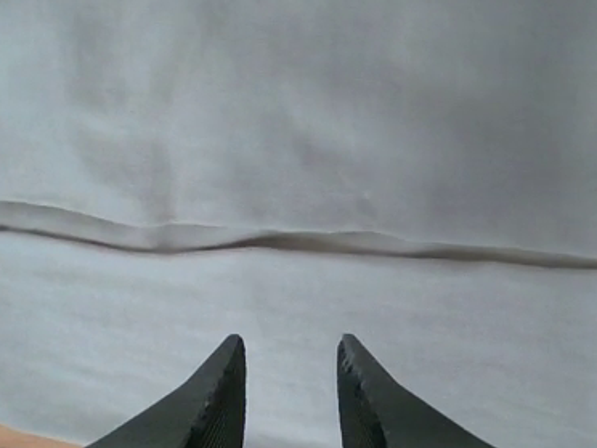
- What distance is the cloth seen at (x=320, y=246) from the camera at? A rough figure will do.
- I'd say 19 centimeters.
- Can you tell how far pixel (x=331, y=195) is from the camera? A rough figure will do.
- About 18 centimeters from the camera.
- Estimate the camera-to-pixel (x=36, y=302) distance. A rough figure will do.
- Around 25 centimeters.
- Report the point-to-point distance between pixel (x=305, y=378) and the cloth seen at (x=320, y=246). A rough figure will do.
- 5 centimeters or so.
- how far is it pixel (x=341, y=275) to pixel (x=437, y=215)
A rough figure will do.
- 4 centimeters or so.
